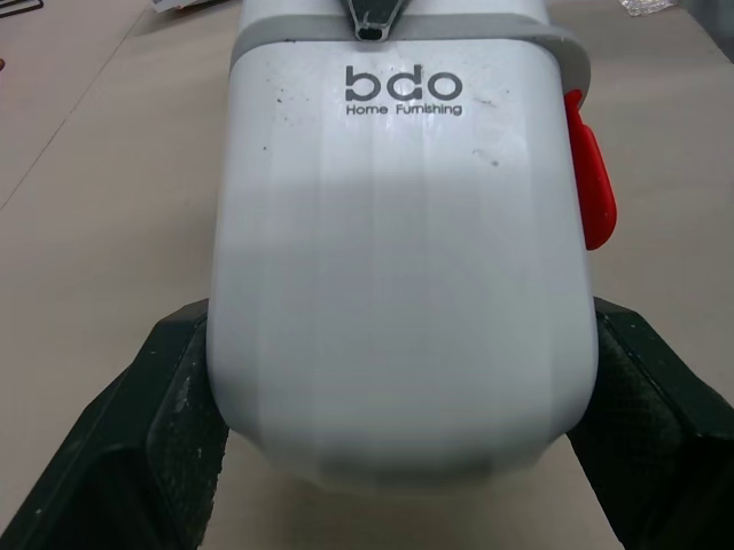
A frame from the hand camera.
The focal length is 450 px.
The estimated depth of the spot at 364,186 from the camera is 7 centimetres.
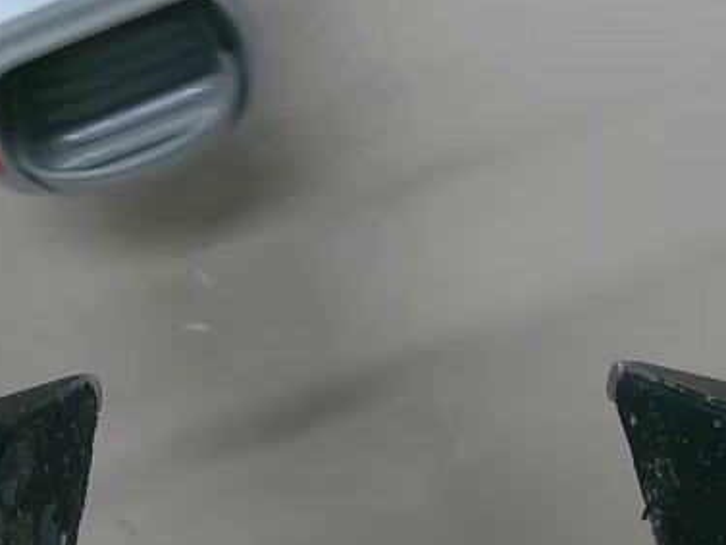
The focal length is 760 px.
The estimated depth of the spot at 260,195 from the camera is 24 centimetres.
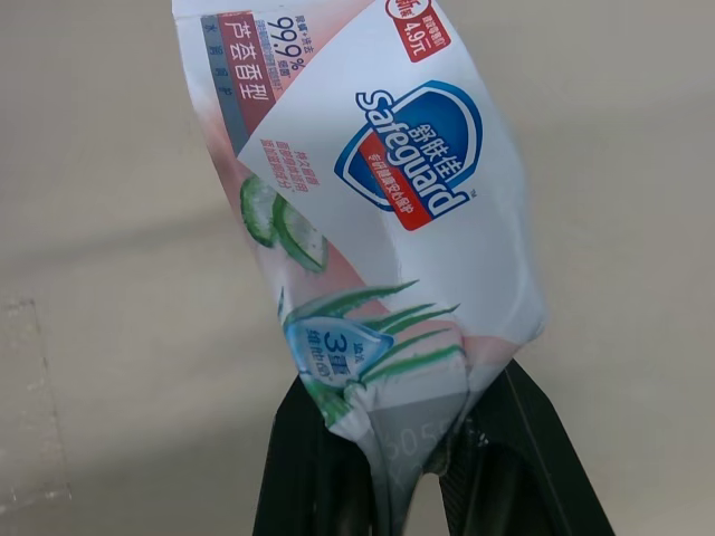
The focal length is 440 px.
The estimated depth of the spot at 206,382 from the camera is 15 centimetres.
